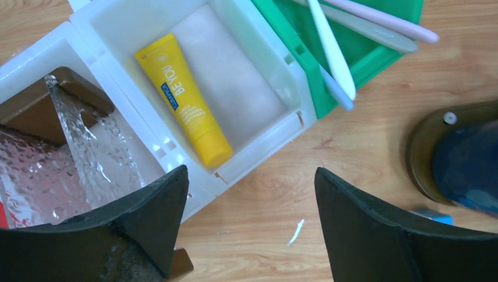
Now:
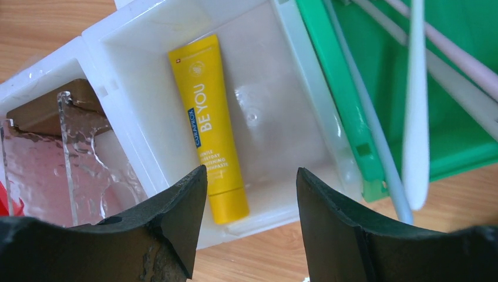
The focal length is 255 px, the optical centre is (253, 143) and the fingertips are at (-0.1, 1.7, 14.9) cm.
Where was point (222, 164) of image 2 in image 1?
[200, 113]
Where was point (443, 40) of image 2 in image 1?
out of view
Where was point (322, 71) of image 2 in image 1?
[262, 14]
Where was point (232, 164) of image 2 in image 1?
[207, 112]
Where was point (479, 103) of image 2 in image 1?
[361, 23]
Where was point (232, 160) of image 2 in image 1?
[206, 108]
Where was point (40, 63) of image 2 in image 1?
[30, 49]
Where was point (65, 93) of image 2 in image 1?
[51, 77]
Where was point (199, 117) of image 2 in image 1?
[172, 86]
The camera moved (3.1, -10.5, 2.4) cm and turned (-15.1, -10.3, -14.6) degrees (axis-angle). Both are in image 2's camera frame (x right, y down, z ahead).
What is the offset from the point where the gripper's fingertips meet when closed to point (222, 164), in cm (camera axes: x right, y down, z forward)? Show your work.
Match in image 1: (200, 113)
Lens distortion: small
With the camera's turn undone = (200, 113) rotated by (15.1, 10.3, 14.6) degrees = (263, 35)
Parallax in y = 35 - 164 = -129 px
Pixels from centre = 35 - 143 = -108 px
Depth = (focal length · move down - pixels from centre · move ahead) / parallax = (255 · (-10.5) - (-108) · 2.4) / (-129) = (-2677.5 - (-259.2)) / (-129) = -2418.3 / (-129) = 18.7 cm
Right of the camera = (x - centre x) · depth / focal length = (222 - 253) · 18.7 / 255 = -2.3 cm
Down from the camera = (y - centre y) · depth / focal length = (164 - 143) · 18.7 / 255 = 1.5 cm
From the fingertips = (right, down, depth) - fingertips = (-2.3, 1.5, 18.7) - (-0.1, 1.7, 14.9) = (-2.2, -0.2, 3.8) cm
Would closing now pinch that exact spot? no
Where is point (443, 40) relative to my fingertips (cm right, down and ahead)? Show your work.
Match in image 1: out of view, so can't triangulate
Depth by eye ≈ 15.4 cm
Right of the camera = (x - centre x) · depth / focal length = (443 - 253) · 15.4 / 255 = 11.5 cm
Down from the camera = (y - centre y) · depth / focal length = (40 - 143) · 15.4 / 255 = -6.2 cm
From the fingertips = (right, down, depth) - fingertips = (11.5, -6.2, 15.4) - (-0.1, 1.7, 14.9) = (11.6, -7.9, 0.5) cm
Would closing now pinch that exact spot? no
